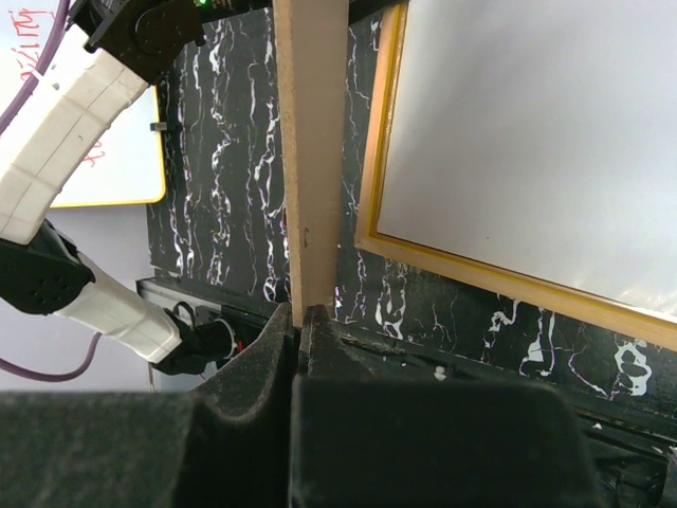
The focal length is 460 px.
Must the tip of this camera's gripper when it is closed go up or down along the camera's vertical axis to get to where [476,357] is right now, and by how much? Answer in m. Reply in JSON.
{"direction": "down", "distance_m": 0.085}

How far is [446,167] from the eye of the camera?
45.9cm

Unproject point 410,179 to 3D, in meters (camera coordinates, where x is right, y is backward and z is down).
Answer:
(0.076, -0.487, -0.078)

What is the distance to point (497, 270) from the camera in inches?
17.09

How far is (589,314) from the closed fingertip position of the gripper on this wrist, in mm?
316

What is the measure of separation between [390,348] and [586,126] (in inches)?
11.88

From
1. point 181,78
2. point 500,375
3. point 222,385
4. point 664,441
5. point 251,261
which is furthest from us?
point 181,78

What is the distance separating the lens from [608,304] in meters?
0.375

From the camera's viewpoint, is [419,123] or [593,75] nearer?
[593,75]

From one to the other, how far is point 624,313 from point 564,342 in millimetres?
59

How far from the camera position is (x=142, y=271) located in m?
0.953

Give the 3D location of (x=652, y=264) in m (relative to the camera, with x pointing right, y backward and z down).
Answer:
(0.239, -0.354, 0.008)

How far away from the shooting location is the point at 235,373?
8.7cm

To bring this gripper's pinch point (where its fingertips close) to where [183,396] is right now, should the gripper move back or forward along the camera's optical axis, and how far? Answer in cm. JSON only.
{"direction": "back", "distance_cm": 11.6}

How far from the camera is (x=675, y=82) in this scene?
1.094ft

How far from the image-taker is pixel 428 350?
0.502m

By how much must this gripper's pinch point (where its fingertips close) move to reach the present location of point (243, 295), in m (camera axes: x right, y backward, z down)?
(-0.137, -0.568, 0.047)

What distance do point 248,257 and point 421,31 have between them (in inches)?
15.57

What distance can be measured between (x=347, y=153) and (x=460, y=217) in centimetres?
16.2

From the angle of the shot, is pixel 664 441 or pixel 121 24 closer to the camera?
pixel 121 24

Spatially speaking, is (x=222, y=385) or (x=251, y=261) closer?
(x=222, y=385)

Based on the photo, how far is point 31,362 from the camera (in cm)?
81.1

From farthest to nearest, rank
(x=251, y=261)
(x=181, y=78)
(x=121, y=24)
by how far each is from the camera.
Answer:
(x=181, y=78) → (x=251, y=261) → (x=121, y=24)

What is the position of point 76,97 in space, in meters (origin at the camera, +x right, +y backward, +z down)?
(-0.204, -0.349, -0.121)

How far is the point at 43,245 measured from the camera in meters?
0.413

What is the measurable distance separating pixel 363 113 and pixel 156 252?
1.831 ft

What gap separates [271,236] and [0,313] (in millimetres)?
518
